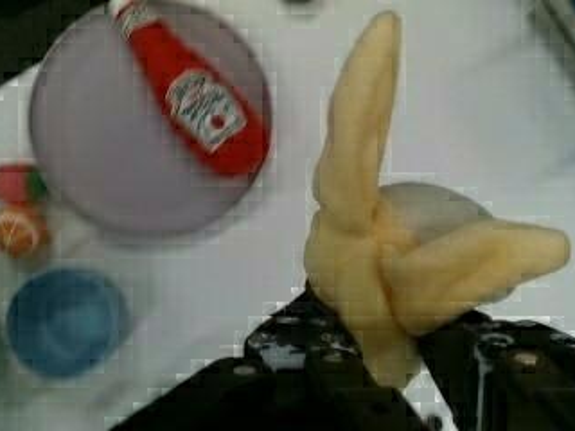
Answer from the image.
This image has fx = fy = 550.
Judging by depth only, is pixel (322, 324) nearer to the viewer than pixel (42, 121)? (Y/N) Answer: Y
Judging from the image, how far is the cup at pixel (65, 320) from pixel (327, 241)? Tell me briefly. Answer: That's roughly 44.4 centimeters.
Give me the depth of the cup at pixel (65, 320). Tell me briefly. Answer: That's 53.0 centimeters.
From the viewpoint of this shot, is pixel (333, 270) under 10 centimeters away? (Y/N) Answer: N
which one is more distant pixel (24, 370) or pixel (491, 394)
Tell me briefly. Answer: The more distant is pixel (24, 370).
From where this photo was taken, how far away is pixel (327, 241)? Tell me briefly. Answer: Around 16.0 centimeters.
